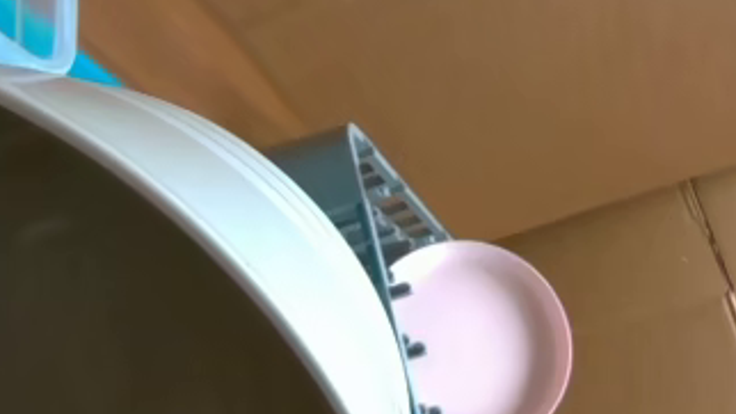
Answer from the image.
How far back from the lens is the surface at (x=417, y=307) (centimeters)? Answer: It's 66.4 centimeters away.
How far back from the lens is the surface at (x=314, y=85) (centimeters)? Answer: It's 79.0 centimeters away.
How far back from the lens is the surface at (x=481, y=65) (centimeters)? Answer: It's 80.7 centimeters away.
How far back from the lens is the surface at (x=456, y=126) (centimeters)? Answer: It's 90.3 centimeters away.
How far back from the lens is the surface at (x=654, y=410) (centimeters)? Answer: It's 107.7 centimeters away.
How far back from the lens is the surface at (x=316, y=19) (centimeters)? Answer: It's 70.3 centimeters away.
